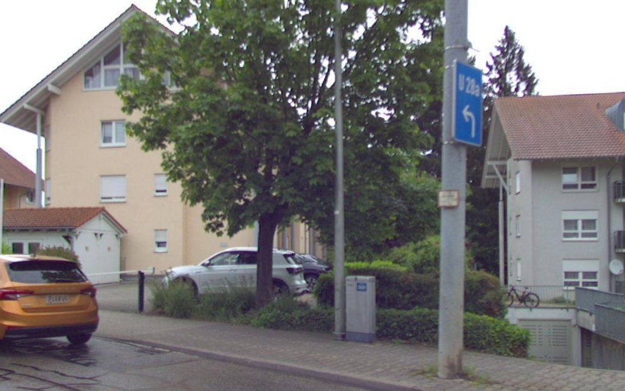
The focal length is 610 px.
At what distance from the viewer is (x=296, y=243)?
141 feet

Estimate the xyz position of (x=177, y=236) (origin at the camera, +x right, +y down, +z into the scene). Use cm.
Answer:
(-670, 199, 3009)

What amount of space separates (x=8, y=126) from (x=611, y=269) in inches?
1326

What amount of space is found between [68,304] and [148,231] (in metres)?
22.6

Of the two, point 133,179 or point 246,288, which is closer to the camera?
point 246,288

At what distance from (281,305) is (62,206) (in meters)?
22.5

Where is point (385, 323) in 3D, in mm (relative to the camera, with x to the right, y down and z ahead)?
(1203, 2080, 10206)

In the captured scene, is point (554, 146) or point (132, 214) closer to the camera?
point (132, 214)

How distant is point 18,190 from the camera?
5872 cm

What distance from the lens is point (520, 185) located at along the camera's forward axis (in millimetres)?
39973

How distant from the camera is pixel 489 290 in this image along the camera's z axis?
11.5 metres

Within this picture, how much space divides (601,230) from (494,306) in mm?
27791

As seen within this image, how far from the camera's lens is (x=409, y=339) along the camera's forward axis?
9.87 m

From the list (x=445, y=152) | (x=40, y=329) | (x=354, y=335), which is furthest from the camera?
(x=354, y=335)

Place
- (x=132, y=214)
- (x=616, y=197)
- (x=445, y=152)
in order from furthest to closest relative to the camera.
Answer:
(x=616, y=197)
(x=132, y=214)
(x=445, y=152)

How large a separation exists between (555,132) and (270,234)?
98.8 ft

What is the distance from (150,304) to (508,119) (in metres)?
32.1

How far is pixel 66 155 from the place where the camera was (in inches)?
1231

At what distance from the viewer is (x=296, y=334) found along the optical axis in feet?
36.5

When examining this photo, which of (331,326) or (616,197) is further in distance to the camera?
(616,197)

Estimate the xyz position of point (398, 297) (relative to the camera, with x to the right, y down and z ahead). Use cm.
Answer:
(164, 191, 1185)

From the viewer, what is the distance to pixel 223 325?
11907mm

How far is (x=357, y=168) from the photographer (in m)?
11.7
